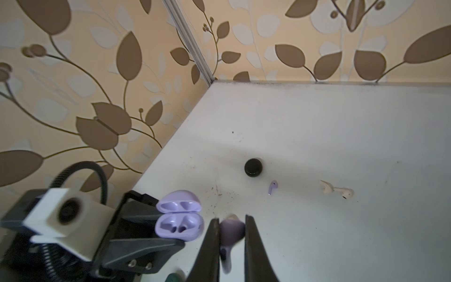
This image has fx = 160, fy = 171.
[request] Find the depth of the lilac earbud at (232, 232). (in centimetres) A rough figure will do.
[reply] about 9 centimetres
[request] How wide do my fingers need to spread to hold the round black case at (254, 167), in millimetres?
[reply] about 49 millimetres
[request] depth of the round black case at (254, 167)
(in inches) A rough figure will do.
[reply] about 17 inches
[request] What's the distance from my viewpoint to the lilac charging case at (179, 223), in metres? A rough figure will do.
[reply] about 0.16 metres
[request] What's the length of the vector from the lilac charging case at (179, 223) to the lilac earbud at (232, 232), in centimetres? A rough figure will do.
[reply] about 10 centimetres
